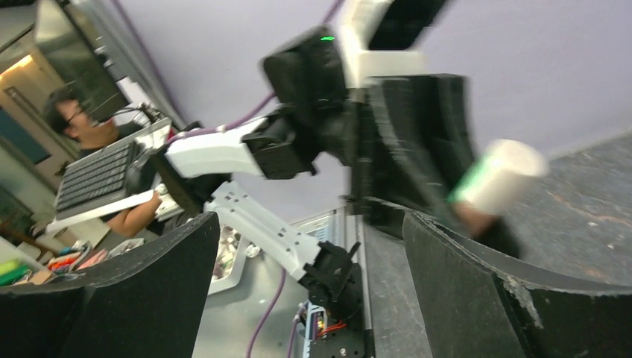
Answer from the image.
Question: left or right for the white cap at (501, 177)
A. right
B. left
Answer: A. right

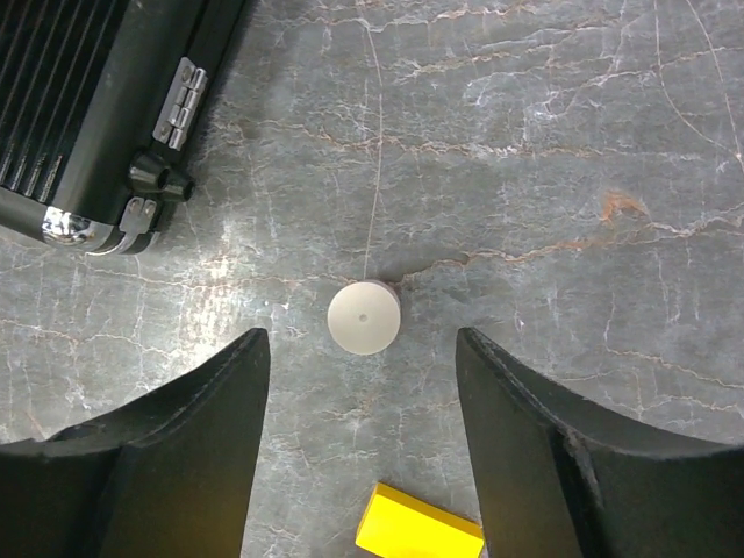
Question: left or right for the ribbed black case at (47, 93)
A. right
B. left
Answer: B. left

